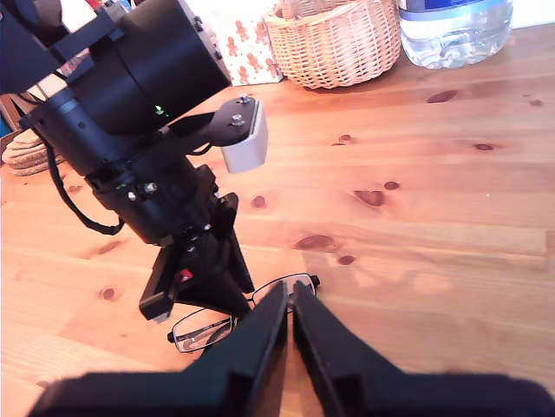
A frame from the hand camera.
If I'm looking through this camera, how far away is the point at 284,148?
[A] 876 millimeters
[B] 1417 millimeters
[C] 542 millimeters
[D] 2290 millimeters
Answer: C
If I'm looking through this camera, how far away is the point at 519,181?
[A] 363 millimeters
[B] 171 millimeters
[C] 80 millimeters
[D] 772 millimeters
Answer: A
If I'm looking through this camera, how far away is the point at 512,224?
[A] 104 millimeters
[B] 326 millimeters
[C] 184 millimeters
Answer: B
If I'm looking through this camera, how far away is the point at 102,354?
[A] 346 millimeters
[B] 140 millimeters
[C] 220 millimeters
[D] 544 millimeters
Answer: A
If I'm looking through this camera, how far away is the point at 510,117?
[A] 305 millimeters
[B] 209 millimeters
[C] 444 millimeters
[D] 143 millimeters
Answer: C
